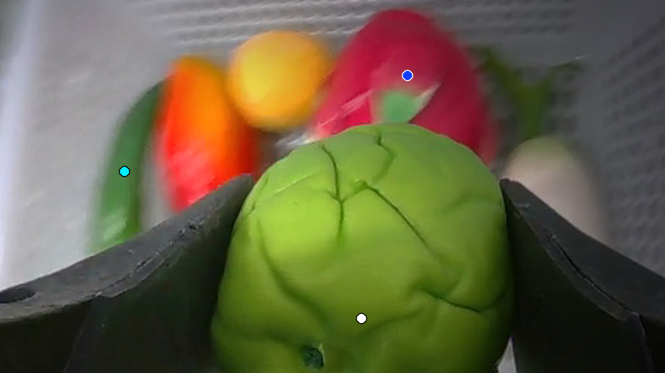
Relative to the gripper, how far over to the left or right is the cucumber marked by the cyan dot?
Maybe 15.1 centimeters to the left.
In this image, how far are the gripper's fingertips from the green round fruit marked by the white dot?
4.6 centimeters, roughly.
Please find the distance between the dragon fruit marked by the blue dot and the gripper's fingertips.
Estimated at 13.3 centimeters.
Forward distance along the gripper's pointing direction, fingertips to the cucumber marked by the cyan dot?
11.0 centimeters.
